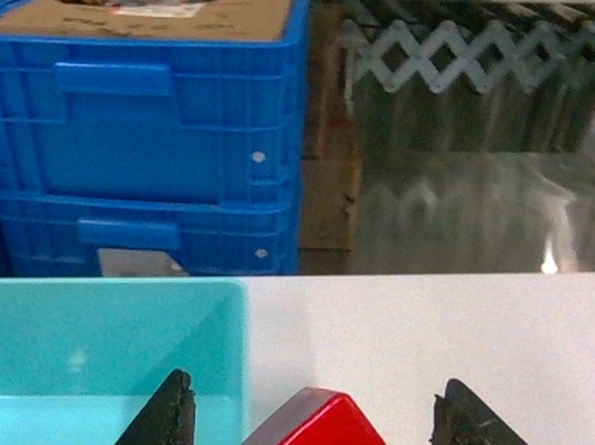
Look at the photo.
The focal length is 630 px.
Operator: From the camera's point of view, is the spot at [527, 380] or the spot at [91, 225] farther away?
Robot: The spot at [91, 225]
Operator: Based on this photo, what's the distance between the spot at [220, 306] and the spot at [527, 380]? No need to be exact.
Robot: About 26 cm
Operator: Could you estimate how far the spot at [27, 275] is from the camera? No need to be exact.
Robot: About 67 cm
